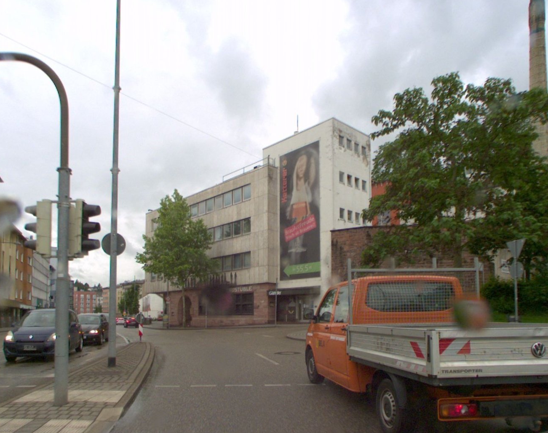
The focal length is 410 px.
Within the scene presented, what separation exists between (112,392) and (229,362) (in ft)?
15.7

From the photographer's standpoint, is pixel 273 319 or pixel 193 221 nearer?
pixel 273 319

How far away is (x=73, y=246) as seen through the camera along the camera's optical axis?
6.41m

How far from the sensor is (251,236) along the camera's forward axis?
131 ft

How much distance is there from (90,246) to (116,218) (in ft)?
14.3

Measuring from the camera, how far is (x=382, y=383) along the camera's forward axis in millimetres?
5224

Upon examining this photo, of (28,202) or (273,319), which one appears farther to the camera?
(273,319)

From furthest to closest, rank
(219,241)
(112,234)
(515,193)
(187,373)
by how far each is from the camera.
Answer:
(219,241) → (515,193) → (112,234) → (187,373)

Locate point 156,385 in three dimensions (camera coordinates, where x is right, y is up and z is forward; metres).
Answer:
(-2.39, -3.36, 7.70)

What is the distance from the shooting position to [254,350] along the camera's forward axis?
1429 cm

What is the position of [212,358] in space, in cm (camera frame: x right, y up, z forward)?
(-194, -433, 1214)

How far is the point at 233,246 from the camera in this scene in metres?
41.5

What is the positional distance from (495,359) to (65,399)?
18.4 feet

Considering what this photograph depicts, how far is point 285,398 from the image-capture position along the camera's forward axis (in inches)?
252

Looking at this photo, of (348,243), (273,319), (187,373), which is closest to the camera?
(187,373)

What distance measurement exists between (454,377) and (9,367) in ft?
11.8

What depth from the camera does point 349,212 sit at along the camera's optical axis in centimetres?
3674

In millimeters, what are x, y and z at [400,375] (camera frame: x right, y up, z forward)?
(1277, -1579, 4023)

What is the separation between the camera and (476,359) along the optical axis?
3160 mm

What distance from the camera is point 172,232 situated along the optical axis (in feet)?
128

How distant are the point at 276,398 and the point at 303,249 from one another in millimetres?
30180

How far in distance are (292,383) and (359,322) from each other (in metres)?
3.16

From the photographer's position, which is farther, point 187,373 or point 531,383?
point 187,373
